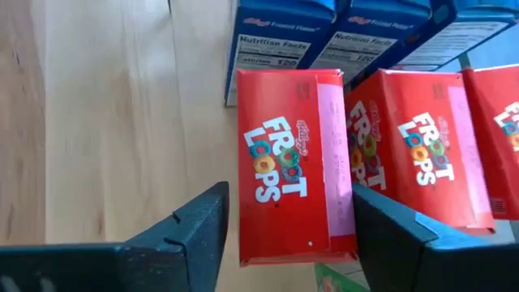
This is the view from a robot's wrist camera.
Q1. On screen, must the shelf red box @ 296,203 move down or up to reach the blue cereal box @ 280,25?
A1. up

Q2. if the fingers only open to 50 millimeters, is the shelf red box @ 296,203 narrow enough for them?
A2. yes

